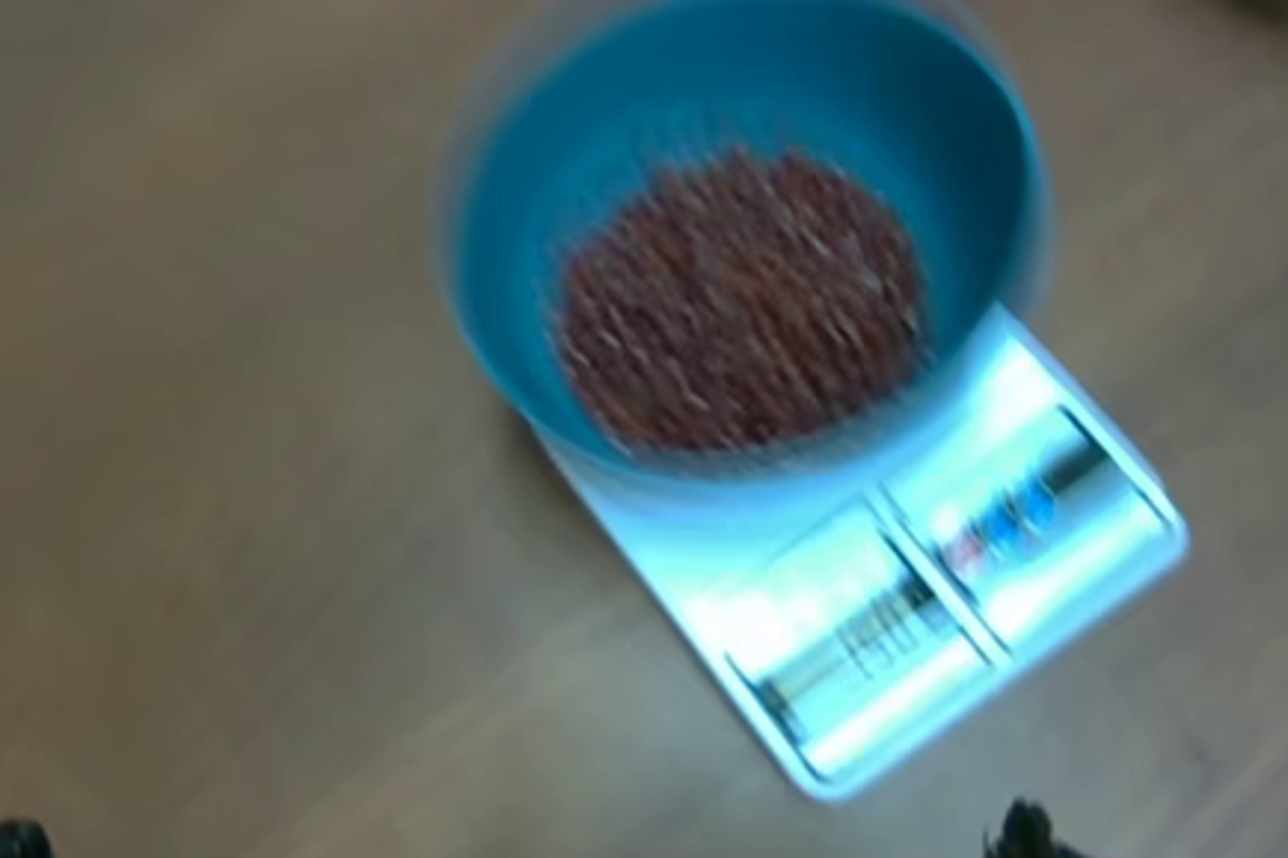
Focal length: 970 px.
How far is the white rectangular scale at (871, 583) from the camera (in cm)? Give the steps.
Physical span: about 15.4 cm
Edges: (684, 628), (1054, 364)
Span in the image = sqrt((1054 - 684)^2 + (628 - 364)^2) = 455 px
Depth = focal length * physical span / span in the image = 970 * 15.4 / 455 = 32.8 cm
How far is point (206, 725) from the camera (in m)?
0.38
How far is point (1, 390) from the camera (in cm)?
45.8
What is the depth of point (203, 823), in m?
0.37
